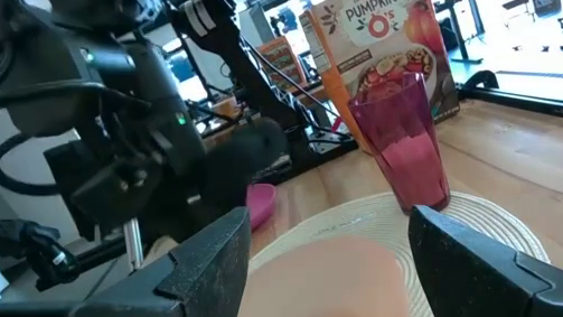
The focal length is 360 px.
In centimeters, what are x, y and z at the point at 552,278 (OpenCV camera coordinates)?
(4.9, 2.2, 6.1)

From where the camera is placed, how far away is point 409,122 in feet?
1.23

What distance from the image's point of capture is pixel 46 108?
23.4cm

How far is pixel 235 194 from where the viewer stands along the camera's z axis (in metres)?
0.29

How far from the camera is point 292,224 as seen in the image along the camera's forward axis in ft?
1.89

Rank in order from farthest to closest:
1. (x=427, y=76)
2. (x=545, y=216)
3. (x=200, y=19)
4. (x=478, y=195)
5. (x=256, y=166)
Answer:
(x=427, y=76)
(x=200, y=19)
(x=478, y=195)
(x=545, y=216)
(x=256, y=166)

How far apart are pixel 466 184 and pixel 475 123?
0.20 m

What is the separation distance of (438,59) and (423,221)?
0.61m

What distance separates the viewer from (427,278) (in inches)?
3.67

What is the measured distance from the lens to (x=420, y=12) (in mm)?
607

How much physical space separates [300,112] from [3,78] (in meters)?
0.54

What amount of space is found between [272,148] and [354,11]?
0.41 m

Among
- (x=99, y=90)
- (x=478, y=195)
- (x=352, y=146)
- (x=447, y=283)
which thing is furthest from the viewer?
(x=352, y=146)

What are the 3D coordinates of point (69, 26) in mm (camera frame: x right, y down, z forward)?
(-150, -94, 270)

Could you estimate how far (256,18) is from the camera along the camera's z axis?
4.44 meters

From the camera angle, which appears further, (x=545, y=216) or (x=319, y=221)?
(x=319, y=221)

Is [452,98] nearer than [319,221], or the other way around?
[319,221]

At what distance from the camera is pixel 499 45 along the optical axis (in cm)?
408.7

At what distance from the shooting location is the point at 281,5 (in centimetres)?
450.9

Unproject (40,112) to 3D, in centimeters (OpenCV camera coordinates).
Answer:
(-14.9, -2.8, 23.5)

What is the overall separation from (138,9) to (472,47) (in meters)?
4.69

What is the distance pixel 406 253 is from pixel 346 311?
0.318 ft

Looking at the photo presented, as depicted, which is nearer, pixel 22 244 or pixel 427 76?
pixel 427 76
